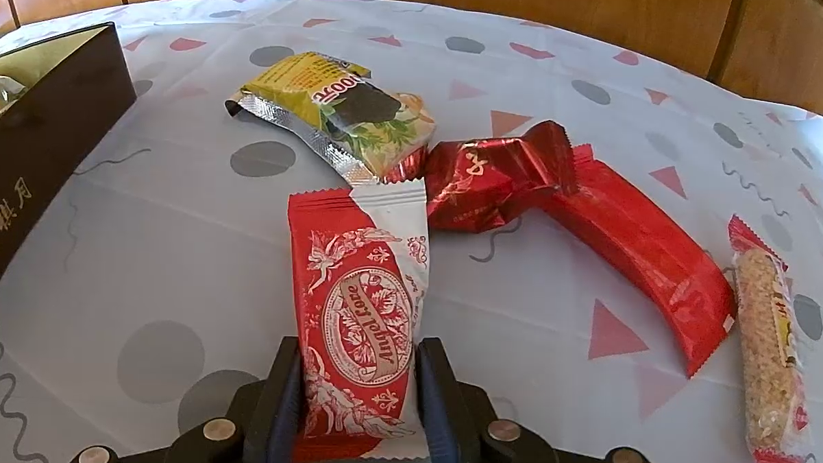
A gripper closing on the red-and-white packet at x=360, y=243 needs an opening of about 3.4 cm.
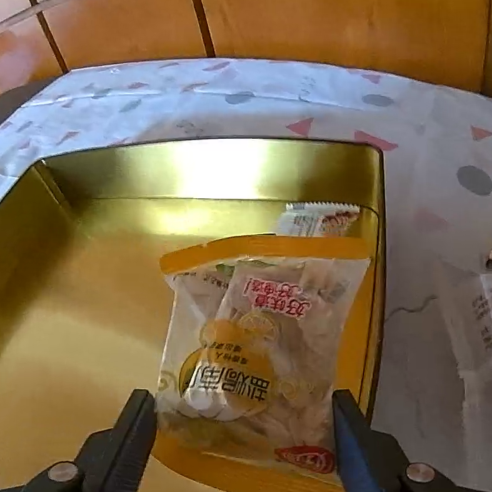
A gripper closing on the yellow-edged snack packet at x=260, y=311 needs an opening of about 5.4 cm.
